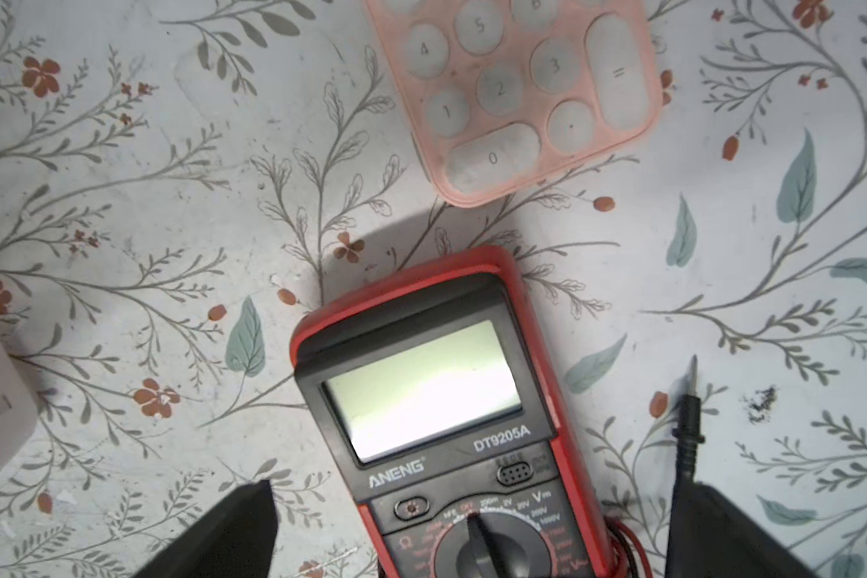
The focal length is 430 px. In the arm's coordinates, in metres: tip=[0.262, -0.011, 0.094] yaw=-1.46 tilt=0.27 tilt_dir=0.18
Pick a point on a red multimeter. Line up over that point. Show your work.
Red multimeter: pixel (421, 392)
Going straight down, the gripper lands at: (485, 392)
Error right in the picture ≈ -0.022 m
Error up in the picture ≈ -0.001 m
Picture right, in the arm's axes = (cos(yaw), sin(yaw)) = (cos(-1.46), sin(-1.46)) = (0.111, -0.994)
Picture up, in the arm's axes = (-sin(yaw), cos(yaw)) = (0.994, 0.111)
Move = error right × picture right + error up × picture up = -0.022 × (0.111, -0.994) + (-0.001) × (0.994, 0.111) = (-0.003, 0.022) m
New position = tip + move = (0.262, -0.011) + (-0.003, 0.022) = (0.259, 0.011) m
Length of the move = √((-0.003)² + 0.022²) = 0.022 m
Lined up to begin with (within 0.02 m)? 0.022 ≥ 0.02, so no
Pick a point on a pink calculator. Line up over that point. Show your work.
Pink calculator: pixel (515, 40)
Going straight down, the gripper lands at: (485, 392)
Error right in the picture ≈ 0.008 m
Error up in the picture ≈ 0.111 m
Picture right, in the arm's axes = (cos(yaw), sin(yaw)) = (cos(-1.46), sin(-1.46)) = (0.111, -0.994)
Picture up, in the arm's axes = (-sin(yaw), cos(yaw)) = (0.994, 0.111)
Move = error right × picture right + error up × picture up = 0.008 × (0.111, -0.994) + 0.111 × (0.994, 0.111) = (0.111, 0.004) m
New position = tip + move = (0.262, -0.011) + (0.111, 0.004) = (0.373, -0.007) m
Length of the move = √(0.111² + 0.004²) = 0.111 m
Lined up to begin with (within 0.02 m)? 0.111 ≥ 0.02, so no
